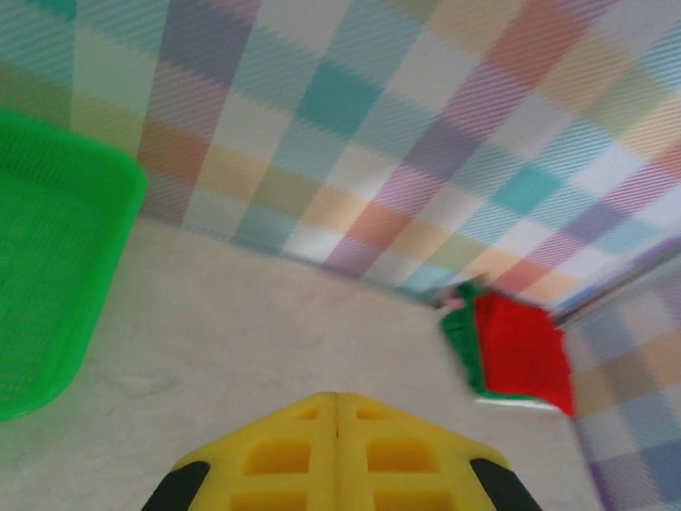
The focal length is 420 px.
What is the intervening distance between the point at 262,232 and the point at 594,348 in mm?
761

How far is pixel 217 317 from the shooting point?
24.06 inches

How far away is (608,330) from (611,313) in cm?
3.8

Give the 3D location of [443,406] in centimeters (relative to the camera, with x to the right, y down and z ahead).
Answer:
(18.8, 25.7, 71.8)

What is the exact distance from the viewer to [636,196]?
0.696 m

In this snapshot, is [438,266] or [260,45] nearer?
[260,45]

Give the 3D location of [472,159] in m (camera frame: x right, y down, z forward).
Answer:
(0.207, -0.146, 0.622)

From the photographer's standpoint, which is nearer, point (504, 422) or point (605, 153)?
point (605, 153)

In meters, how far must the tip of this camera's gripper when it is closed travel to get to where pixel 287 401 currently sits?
0.525

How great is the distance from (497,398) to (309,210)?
1.594ft

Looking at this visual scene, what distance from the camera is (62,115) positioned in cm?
53.9

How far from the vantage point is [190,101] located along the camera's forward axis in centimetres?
53.4

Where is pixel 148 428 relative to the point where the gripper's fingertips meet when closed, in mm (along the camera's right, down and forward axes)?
(-218, 165, 390)

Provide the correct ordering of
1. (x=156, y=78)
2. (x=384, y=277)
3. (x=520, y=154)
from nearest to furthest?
(x=156, y=78) < (x=520, y=154) < (x=384, y=277)

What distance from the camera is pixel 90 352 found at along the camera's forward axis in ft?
1.644

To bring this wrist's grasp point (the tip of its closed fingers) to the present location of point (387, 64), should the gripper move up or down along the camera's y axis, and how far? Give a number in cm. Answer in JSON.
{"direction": "up", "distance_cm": 27.0}

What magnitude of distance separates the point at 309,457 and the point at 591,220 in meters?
0.816

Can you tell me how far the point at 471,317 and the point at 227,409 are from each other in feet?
1.622

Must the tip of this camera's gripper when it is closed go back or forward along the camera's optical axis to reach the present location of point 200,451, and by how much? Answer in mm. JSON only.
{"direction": "back", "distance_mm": 28}

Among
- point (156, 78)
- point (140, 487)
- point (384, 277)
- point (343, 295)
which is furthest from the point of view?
point (384, 277)

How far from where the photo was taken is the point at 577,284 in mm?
891

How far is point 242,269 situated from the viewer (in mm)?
683

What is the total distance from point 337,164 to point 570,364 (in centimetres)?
73.7

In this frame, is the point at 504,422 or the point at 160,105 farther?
the point at 504,422

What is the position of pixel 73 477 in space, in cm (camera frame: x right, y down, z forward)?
(-26.8, 22.7, 42.5)

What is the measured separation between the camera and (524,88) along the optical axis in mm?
538

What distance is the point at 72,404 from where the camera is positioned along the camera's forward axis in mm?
462
